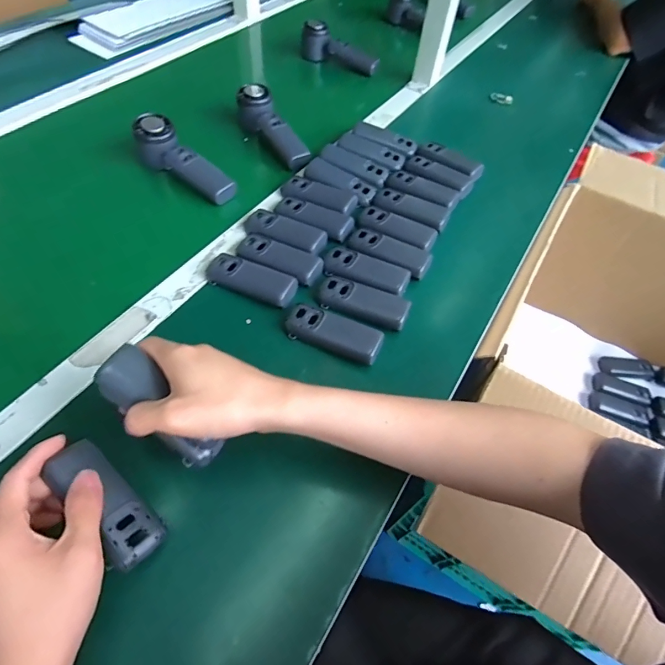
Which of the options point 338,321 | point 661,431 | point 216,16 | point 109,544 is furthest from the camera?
point 216,16

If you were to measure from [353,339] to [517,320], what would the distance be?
0.60m

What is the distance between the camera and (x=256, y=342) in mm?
442

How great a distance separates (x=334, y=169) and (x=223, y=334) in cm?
29.7

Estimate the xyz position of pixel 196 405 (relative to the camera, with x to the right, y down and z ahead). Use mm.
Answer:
(-96, 52, 291)

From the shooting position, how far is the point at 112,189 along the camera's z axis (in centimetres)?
103.3

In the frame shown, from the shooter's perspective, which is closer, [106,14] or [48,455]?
[48,455]

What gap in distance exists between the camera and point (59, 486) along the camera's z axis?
310 mm

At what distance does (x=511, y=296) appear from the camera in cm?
49.7

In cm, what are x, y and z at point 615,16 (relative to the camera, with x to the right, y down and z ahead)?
(63.2, -70.7, 92.0)

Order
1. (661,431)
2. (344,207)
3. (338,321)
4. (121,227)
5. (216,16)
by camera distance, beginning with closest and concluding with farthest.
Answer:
(338,321), (344,207), (661,431), (216,16), (121,227)

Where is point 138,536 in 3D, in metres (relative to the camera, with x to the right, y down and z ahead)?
(-0.147, 0.154, 0.312)

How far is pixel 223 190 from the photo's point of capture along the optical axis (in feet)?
1.80

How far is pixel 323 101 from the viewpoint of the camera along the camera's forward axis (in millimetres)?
892

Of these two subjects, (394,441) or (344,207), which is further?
(344,207)

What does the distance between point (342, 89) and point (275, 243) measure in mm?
532

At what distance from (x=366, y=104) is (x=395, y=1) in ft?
0.98

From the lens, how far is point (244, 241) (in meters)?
0.51

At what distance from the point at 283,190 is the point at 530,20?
0.90 m

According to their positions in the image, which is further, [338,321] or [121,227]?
[121,227]

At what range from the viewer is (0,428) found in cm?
37.1

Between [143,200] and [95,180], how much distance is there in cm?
11.2

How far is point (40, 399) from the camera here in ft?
1.26
